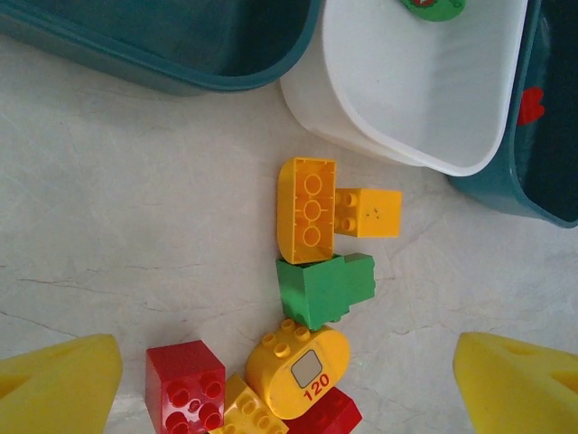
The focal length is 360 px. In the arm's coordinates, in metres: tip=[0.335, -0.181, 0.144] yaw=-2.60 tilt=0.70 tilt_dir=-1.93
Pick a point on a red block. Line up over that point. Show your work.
Red block: at (185, 374)
Where the gripper would land: (162, 275)
Error right in the image: about 0.002 m
Error up in the image: about -0.042 m
Image right, in the arm's axes = (cos(yaw), sin(yaw)) = (cos(-2.60), sin(-2.60)) = (-0.857, -0.516)
Image up, in the arm's axes = (-sin(yaw), cos(yaw)) = (0.516, -0.857)
Move = error right * image right + error up * image up = 0.002 * (-0.857, -0.516) + (-0.042) * (0.516, -0.857) = (-0.023, 0.035) m
New position = tip + move = (0.335, -0.181) + (-0.023, 0.035) = (0.312, -0.146) m
Length of the move = sqrt((-0.023)^2 + 0.035^2) = 0.042 m
Already lined up (within 0.02 m)? 0.042 >= 0.02, so no
